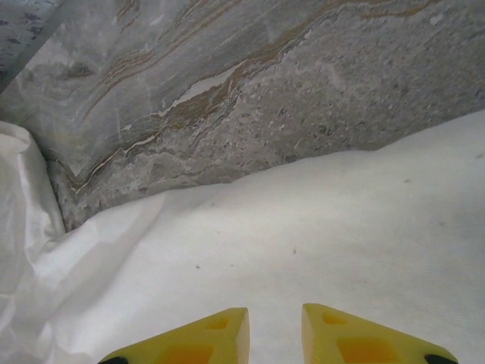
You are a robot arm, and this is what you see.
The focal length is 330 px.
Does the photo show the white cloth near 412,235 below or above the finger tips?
above
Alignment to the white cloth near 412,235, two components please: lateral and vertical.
5.0cm to the right and 0.8cm up
